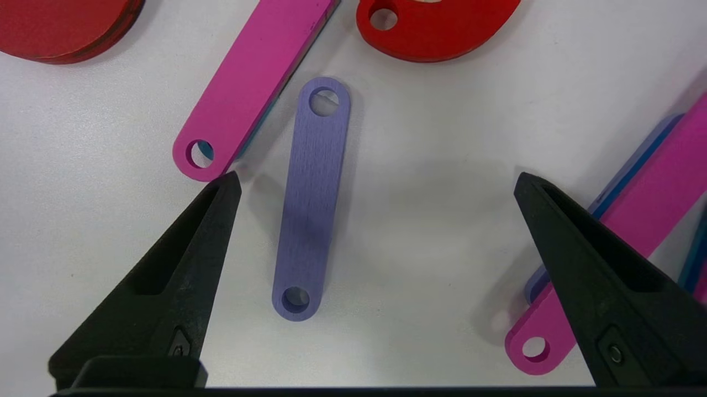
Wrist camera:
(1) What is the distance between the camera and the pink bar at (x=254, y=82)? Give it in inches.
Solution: about 4.6 inches
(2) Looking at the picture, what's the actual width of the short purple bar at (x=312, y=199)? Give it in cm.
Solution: about 1.9 centimetres
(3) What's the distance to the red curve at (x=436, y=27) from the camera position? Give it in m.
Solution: about 0.119 metres
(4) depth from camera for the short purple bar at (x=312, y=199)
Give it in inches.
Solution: about 4.9 inches
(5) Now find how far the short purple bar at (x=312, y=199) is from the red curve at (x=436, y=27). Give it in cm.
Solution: about 7.2 centimetres
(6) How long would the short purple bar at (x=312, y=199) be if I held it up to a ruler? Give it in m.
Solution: about 0.088 metres
